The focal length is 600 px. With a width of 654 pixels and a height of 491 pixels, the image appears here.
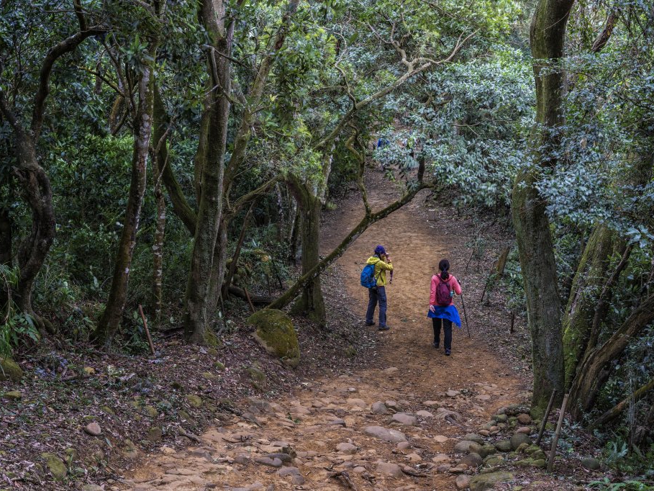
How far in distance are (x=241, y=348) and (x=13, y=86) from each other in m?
5.37

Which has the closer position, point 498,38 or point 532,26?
point 532,26

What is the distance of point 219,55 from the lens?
840 centimetres

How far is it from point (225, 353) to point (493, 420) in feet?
14.0

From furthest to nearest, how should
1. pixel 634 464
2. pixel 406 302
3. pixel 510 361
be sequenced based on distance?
pixel 406 302 > pixel 510 361 > pixel 634 464

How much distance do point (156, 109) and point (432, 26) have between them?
606 cm

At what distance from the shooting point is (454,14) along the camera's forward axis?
1263 cm

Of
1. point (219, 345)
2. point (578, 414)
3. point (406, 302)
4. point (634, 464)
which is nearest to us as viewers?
point (634, 464)

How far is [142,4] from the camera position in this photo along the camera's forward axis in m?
7.03

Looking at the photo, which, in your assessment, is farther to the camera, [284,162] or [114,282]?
[284,162]

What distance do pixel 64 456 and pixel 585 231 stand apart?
7928 mm

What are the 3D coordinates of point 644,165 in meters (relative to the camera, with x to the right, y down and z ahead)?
(3.57, -0.90, 6.83)

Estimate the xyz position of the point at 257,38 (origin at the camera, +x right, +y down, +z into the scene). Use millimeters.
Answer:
(-1109, -3318, 9596)

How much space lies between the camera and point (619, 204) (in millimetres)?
6221

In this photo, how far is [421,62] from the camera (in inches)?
527

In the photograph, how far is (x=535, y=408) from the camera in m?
8.00

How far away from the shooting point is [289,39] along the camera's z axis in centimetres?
907

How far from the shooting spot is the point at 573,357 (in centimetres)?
821

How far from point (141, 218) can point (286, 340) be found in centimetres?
407

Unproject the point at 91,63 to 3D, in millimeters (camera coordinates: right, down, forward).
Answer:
(-4060, -3134, 10260)

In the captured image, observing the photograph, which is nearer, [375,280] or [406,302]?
[375,280]

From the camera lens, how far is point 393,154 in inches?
452

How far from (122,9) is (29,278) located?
3.59 metres
